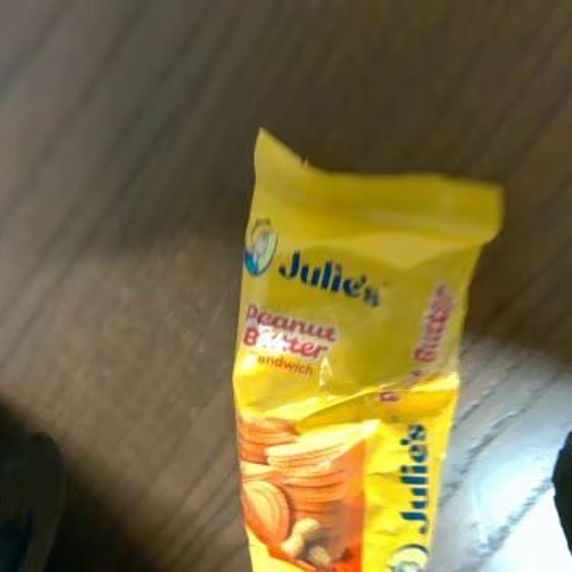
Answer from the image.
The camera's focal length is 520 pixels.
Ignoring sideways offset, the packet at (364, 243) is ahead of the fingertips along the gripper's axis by 0.029 m.
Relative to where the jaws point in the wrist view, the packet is 0.034 m up.
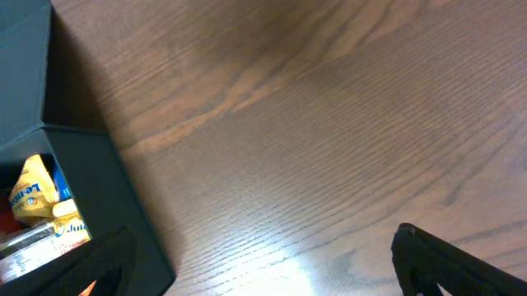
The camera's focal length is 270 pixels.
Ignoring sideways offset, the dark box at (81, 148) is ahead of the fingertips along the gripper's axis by 0.153 m.
